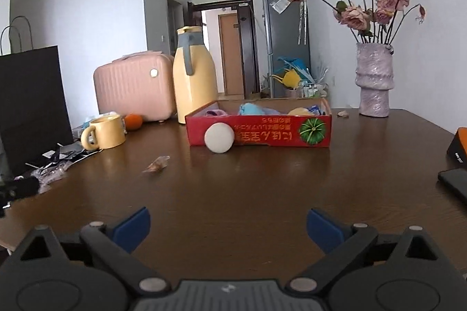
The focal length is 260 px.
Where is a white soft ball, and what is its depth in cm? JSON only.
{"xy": [219, 139], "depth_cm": 53.5}
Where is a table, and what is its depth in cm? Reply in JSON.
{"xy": [263, 187], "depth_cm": 39.4}
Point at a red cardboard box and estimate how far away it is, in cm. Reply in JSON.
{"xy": [260, 132], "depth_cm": 55.1}
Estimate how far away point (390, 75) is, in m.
0.680
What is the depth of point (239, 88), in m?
5.340
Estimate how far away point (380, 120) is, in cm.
69.2
